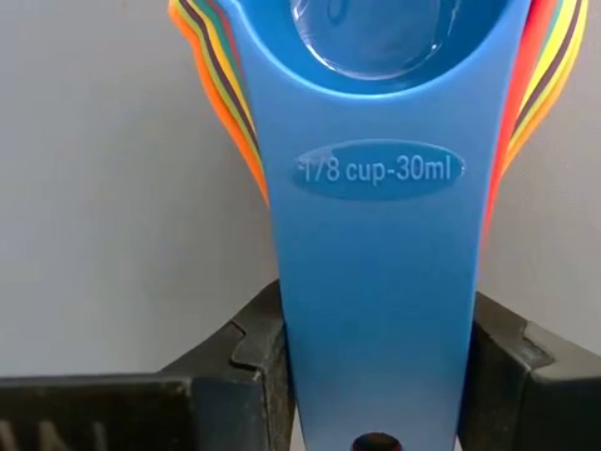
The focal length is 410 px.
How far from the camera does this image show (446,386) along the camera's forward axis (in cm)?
7.8

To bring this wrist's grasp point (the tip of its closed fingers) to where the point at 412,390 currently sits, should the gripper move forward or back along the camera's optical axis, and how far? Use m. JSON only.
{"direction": "back", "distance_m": 0.028}

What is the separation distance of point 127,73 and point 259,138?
110 millimetres

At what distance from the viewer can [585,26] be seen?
13.0 centimetres

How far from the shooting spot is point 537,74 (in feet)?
0.24

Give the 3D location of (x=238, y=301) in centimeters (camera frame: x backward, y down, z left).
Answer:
(-14.7, 2.7, 2.1)

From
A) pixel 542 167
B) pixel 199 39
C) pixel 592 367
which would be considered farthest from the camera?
pixel 542 167

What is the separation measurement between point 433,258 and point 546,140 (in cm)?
9.4

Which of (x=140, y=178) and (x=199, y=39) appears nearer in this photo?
(x=199, y=39)

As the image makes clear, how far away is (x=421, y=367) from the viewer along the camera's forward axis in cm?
7.7

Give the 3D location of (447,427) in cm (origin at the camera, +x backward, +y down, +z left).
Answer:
(-8.2, 4.2, -3.1)

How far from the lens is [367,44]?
74mm

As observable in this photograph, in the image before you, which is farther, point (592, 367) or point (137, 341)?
point (137, 341)

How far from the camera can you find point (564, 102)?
131 millimetres

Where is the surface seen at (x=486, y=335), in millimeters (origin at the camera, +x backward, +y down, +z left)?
(-68, 19, -33)

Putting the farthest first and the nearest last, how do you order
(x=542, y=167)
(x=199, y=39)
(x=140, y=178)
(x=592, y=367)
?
(x=140, y=178) > (x=542, y=167) > (x=199, y=39) > (x=592, y=367)

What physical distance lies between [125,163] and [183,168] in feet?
0.07

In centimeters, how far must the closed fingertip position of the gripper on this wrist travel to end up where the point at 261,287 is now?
5.2

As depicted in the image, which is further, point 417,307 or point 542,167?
point 542,167

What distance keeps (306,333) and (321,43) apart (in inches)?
2.14

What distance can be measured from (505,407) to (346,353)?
29 millimetres

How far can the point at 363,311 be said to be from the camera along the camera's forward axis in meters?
0.07

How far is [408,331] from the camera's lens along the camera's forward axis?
0.245 feet

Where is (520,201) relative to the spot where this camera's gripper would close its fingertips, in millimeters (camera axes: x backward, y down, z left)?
(-26, -27, -54)

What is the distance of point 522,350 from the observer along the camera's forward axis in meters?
0.06

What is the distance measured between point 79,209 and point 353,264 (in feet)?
0.40

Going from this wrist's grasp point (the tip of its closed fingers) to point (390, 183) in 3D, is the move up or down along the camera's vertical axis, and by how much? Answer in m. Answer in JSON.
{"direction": "up", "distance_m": 0.026}
